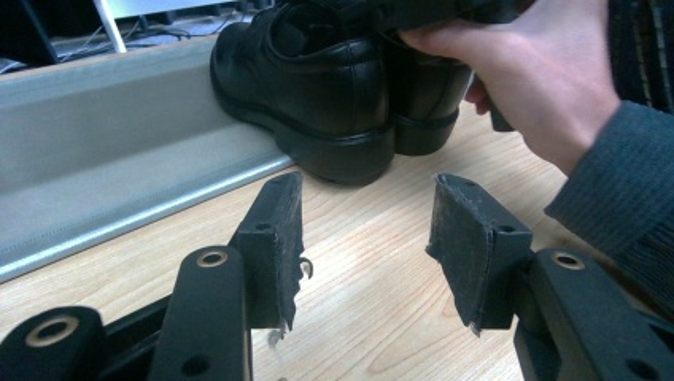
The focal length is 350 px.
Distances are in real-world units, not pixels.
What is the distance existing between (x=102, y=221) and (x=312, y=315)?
0.549ft

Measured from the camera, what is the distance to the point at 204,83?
15.22 inches

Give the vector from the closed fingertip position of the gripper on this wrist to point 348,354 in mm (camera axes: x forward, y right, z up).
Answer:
(81, -3, -85)

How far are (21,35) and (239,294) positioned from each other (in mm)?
1834

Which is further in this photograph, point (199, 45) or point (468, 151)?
point (199, 45)

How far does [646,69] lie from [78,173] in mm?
398

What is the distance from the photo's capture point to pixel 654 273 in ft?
0.612

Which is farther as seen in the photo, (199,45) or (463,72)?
(199,45)

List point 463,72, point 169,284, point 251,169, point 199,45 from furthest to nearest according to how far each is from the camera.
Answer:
point 199,45 → point 251,169 → point 463,72 → point 169,284

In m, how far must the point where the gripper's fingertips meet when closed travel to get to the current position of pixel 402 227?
0.153

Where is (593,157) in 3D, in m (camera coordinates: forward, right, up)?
(0.186, 0.140, 0.018)

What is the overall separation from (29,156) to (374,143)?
294mm

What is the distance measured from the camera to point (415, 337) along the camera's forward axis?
203 mm

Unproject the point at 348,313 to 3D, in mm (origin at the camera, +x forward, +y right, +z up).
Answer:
(212, 7, -75)

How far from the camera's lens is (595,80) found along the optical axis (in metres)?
0.184

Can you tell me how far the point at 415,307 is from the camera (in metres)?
0.216

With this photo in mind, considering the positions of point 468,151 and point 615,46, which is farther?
point 468,151

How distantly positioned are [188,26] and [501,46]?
2243 mm

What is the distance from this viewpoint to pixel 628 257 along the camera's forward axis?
0.193 m

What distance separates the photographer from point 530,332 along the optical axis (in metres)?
0.072

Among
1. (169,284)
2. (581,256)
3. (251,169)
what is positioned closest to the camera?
(581,256)

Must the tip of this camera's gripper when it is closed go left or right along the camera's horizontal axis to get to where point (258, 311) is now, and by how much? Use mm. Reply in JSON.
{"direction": "left", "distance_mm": 28}

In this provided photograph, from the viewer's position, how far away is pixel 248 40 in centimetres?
28.7

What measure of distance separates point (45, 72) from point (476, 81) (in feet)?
1.493

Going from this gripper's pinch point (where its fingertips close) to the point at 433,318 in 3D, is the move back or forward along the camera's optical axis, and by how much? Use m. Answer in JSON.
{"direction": "forward", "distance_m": 0.099}

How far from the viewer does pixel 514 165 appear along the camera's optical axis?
316 mm

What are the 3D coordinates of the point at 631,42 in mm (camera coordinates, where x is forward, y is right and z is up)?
(187, 161, 81)
